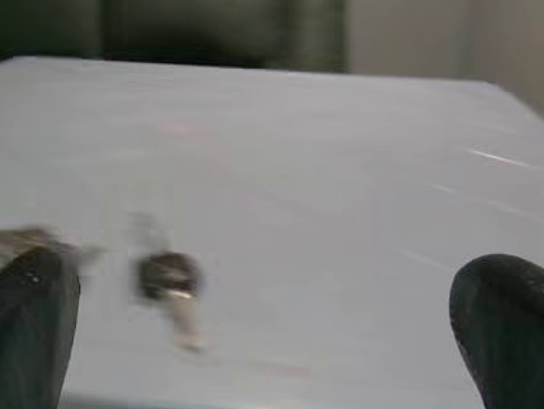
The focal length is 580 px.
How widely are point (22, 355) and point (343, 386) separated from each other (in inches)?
7.65

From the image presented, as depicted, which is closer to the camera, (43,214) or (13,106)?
(43,214)

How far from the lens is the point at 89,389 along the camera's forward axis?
0.233 metres

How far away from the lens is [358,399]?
24.0cm

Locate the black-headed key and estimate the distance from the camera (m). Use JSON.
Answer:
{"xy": [168, 283], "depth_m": 0.303}

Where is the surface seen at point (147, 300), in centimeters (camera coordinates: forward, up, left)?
(30.0, -5.0, 6.6)

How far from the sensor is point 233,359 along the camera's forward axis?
259 mm

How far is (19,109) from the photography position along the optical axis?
778 mm

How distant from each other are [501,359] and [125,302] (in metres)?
0.237

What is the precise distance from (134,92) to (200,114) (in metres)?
0.134

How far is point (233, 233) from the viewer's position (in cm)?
38.3

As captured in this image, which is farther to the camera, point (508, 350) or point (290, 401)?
point (290, 401)

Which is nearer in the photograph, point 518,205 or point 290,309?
point 290,309

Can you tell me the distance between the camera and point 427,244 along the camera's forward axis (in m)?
0.385

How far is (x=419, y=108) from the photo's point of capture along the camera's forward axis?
2.802ft

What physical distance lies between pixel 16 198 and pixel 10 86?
1.706 ft

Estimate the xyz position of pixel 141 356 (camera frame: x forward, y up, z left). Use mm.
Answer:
(257, -69, 59)

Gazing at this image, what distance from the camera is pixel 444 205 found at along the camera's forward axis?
1.492ft
